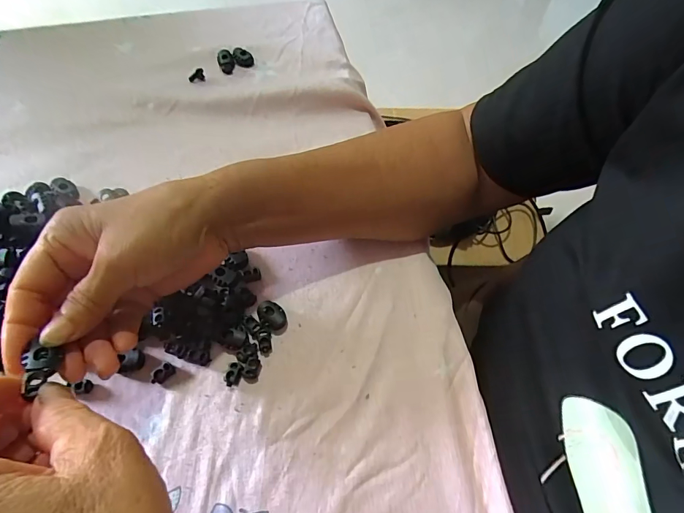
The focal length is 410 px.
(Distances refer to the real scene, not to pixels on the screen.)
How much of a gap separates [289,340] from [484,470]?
15.2 cm

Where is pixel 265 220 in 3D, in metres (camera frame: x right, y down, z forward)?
(-0.051, -0.024, 0.269)

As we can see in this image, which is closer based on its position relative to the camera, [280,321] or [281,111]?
[280,321]

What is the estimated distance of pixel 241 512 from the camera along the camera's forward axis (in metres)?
0.24

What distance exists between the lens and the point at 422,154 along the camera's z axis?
0.969ft

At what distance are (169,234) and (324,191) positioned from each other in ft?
0.34

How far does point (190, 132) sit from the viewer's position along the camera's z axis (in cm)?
38.3

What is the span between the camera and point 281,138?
391 millimetres

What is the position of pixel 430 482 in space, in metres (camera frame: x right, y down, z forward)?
(0.055, 0.140, 0.252)

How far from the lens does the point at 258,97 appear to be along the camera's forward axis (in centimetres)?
39.4

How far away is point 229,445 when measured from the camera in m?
0.26

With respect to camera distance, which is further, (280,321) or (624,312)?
(280,321)

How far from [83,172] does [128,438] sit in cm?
27.9

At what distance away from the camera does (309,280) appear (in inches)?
12.50

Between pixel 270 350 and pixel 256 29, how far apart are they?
380mm

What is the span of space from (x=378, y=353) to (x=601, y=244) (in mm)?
154

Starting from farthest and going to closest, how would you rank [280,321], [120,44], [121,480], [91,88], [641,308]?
[120,44], [91,88], [280,321], [641,308], [121,480]

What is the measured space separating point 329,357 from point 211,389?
83 millimetres

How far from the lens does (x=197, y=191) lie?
0.24 meters

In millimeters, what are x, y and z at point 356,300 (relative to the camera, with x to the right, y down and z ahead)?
(11, 34, 311)

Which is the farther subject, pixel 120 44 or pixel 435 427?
pixel 120 44

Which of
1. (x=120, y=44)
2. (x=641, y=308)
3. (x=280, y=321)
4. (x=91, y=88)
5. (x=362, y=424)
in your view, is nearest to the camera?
(x=641, y=308)

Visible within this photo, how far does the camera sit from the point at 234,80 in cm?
42.1
